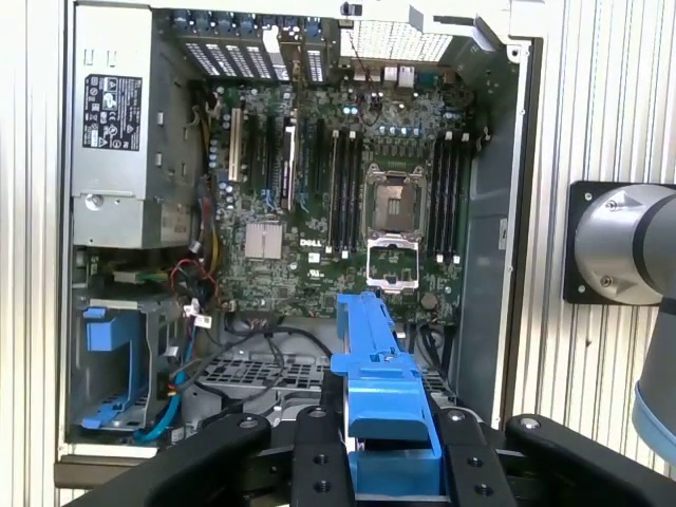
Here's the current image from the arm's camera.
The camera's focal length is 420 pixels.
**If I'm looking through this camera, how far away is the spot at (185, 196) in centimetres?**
46.8 centimeters.

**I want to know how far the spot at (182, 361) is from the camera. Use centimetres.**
46.0 centimeters.

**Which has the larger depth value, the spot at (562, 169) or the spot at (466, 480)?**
The spot at (562, 169).

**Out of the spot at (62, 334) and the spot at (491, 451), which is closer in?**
The spot at (491, 451).

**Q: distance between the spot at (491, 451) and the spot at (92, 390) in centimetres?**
43.2 centimeters.

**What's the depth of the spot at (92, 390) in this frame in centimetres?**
41.2 centimeters.

